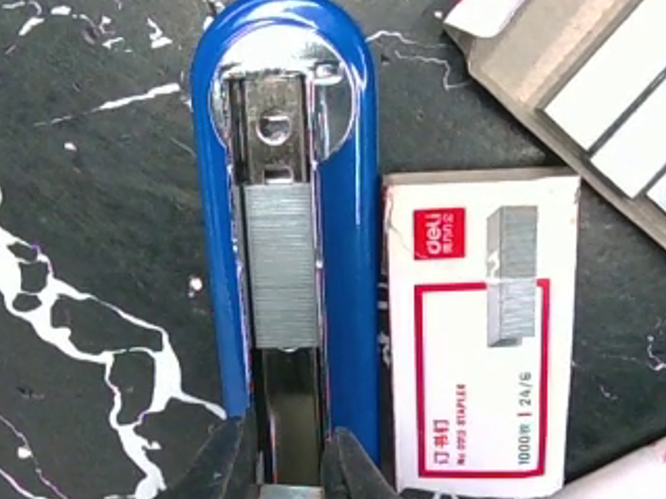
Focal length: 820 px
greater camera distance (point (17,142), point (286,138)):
point (17,142)
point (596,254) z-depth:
17.7 cm
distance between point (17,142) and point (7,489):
8.5 cm
